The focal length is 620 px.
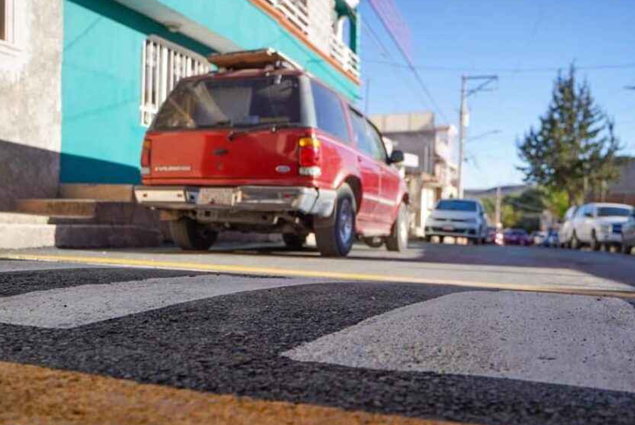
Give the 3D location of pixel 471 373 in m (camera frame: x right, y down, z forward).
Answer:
(0.47, 0.49, 1.86)

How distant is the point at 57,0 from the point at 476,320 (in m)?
7.96

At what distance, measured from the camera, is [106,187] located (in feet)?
28.2

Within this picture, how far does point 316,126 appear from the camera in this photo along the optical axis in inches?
257

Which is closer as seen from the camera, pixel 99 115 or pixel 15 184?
pixel 15 184

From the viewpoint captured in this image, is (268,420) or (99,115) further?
(99,115)

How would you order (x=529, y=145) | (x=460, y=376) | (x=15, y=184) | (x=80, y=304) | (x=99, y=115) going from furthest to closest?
(x=529, y=145) > (x=99, y=115) > (x=15, y=184) > (x=80, y=304) > (x=460, y=376)

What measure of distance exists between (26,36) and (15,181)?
72.7 inches

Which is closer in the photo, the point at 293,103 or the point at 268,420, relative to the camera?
the point at 268,420

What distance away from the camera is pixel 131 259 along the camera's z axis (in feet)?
17.9

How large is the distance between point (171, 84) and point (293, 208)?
6.44 metres

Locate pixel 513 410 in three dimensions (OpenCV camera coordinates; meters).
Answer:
(0.50, 0.50, 1.55)

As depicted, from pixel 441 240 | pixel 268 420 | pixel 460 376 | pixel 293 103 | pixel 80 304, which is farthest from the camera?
pixel 441 240

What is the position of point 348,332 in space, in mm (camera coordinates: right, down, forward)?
(116, 449, 2301)

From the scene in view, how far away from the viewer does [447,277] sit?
17.6ft

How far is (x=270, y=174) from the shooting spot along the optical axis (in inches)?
253

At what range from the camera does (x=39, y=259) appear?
15.7ft

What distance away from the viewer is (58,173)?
8.59 metres

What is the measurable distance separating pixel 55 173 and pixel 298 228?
3721 mm

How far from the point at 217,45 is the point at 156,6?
253 cm

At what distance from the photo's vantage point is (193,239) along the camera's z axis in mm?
7552

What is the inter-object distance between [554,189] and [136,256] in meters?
40.6

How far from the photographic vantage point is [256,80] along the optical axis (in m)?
6.67
